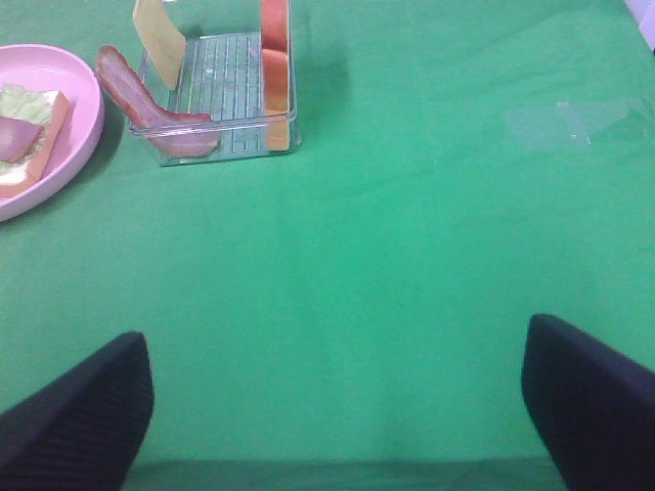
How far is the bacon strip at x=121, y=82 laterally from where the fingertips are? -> Left 14.9 cm
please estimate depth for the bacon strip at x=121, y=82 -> 38.9 cm
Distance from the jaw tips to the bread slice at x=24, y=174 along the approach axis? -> 30.3 cm
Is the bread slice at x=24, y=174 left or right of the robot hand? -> Left
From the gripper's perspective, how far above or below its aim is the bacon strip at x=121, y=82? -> Up 3.5 cm
